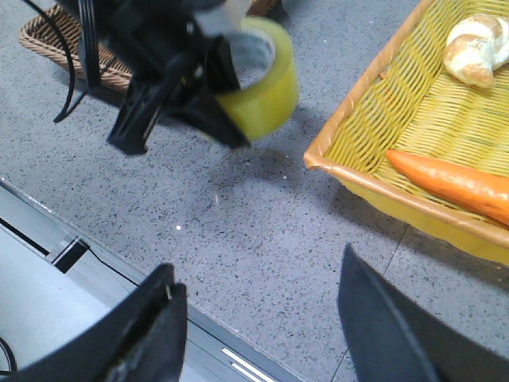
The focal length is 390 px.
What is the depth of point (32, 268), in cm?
130.5
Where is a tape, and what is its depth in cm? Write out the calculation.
Position in the image: (262, 107)
Edge pixels: (250, 140), (272, 21)
Span in pixels = √((272 − 250)² + (140 − 21)²) = 121 px
Physical span ≈ 10.5 cm
Distance from the camera = focal length × physical span ÷ span in pixels = 390 × 10.5 ÷ 121 = 33.8 cm
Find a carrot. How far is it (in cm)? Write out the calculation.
Position in the image: (478, 191)
Edge pixels: (444, 198), (456, 164)
Span in pixels = √((456 − 444)² + (198 − 164)²) = 36 px
Physical span ≈ 2.8 cm
Distance from the camera = focal length × physical span ÷ span in pixels = 390 × 2.8 ÷ 36 = 30.3 cm
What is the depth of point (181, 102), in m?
0.284
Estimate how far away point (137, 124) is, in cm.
26.1
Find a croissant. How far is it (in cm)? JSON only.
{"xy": [478, 41], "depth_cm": 39.6}
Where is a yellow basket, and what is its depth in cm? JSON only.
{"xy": [406, 105], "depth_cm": 39.5}
